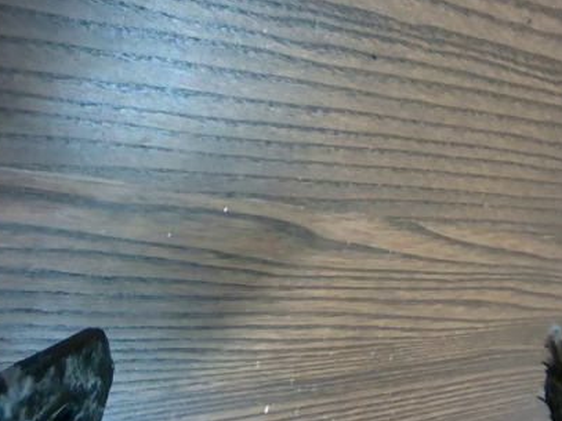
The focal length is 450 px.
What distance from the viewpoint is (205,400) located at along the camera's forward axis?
0.556 feet

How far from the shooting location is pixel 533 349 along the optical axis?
27.4cm

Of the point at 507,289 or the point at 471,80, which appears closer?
the point at 471,80

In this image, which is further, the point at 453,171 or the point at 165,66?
the point at 453,171

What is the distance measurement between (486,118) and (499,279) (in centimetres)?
9.3

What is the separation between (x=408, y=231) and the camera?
193mm

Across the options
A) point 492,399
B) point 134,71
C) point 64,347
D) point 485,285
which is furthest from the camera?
point 492,399

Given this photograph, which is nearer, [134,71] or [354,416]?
[134,71]

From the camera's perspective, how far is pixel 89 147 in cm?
12.9

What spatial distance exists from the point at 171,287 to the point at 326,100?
0.270 feet

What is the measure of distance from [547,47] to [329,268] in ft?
0.505

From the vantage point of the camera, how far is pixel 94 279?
0.140m

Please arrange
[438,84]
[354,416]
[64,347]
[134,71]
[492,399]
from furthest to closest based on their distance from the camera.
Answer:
[492,399] → [354,416] → [438,84] → [134,71] → [64,347]

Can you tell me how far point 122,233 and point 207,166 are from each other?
3.2cm

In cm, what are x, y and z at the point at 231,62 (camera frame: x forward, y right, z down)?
(13.9, -1.5, -4.5)

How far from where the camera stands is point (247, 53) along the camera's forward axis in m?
0.141

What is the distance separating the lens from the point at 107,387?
0.102 metres

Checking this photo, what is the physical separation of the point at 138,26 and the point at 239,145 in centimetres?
4.4

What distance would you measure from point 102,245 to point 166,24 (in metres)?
0.066

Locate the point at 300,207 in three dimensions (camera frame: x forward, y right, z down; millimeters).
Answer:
(165, 8, -1)

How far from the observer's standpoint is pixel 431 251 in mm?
203

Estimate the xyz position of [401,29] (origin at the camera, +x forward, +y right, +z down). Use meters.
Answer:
(0.163, 0.045, -0.068)

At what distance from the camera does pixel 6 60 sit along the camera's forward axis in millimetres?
116
